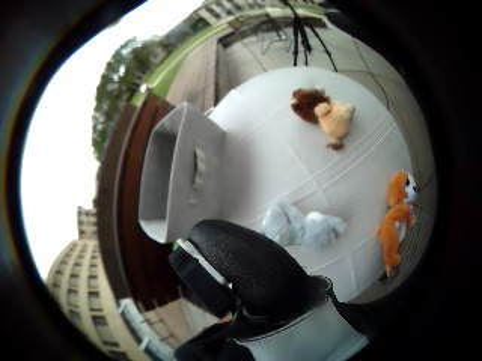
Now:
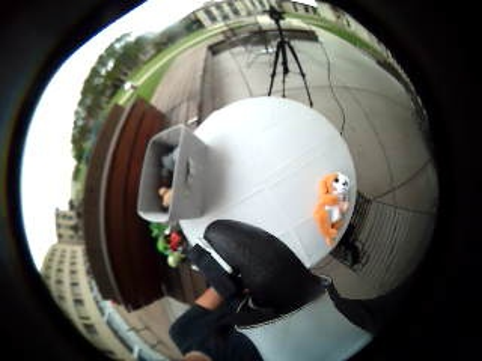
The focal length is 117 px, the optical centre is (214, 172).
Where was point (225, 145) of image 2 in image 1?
[249, 128]
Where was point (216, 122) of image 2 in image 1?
[234, 101]
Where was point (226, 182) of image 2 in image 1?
[254, 183]
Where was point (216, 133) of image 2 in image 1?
[235, 114]
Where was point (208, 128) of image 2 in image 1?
[224, 112]
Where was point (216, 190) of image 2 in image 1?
[238, 195]
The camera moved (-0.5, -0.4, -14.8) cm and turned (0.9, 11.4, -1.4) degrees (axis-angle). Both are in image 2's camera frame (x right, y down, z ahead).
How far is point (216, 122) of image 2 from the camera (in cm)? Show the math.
In image 1: (234, 101)
Lens distortion: too large to triangulate
Estimated depth ≈ 52.3 cm
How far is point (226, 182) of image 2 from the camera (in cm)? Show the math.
In image 1: (254, 183)
Lens distortion: small
Corrected for the turn = (254, 183) rotated by (-0.9, -11.4, 1.4) degrees = (229, 185)
Disparity in x = 229 − 226 = 3 px, too small to triangulate
Estimated depth ≈ 43.4 cm
